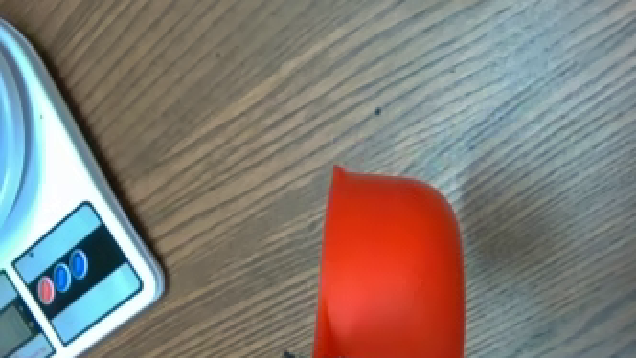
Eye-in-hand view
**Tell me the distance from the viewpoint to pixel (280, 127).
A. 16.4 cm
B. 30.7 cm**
B. 30.7 cm

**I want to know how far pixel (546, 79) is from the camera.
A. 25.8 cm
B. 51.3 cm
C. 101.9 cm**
A. 25.8 cm

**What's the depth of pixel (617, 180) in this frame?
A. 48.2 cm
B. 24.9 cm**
B. 24.9 cm

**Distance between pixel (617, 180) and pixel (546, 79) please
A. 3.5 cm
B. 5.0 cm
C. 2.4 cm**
B. 5.0 cm

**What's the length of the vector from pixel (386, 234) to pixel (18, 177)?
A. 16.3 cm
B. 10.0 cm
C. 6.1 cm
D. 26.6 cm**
D. 26.6 cm

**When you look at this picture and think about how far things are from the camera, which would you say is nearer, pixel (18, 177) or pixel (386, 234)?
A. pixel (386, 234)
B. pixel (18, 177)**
A. pixel (386, 234)

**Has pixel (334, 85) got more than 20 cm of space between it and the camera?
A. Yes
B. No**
A. Yes

